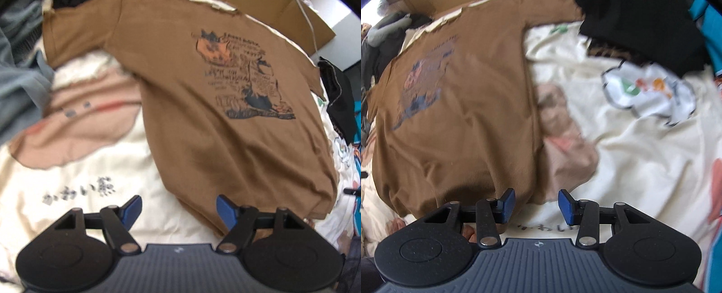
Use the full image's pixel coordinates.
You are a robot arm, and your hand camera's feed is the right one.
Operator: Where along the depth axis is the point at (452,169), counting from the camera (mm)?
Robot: 228mm
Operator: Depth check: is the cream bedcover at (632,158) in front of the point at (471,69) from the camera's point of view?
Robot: Yes
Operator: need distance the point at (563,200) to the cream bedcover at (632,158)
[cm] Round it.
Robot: 13cm
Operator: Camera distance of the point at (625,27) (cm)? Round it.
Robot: 19cm
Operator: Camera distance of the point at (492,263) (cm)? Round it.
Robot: 4cm
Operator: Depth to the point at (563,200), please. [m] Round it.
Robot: 0.12m
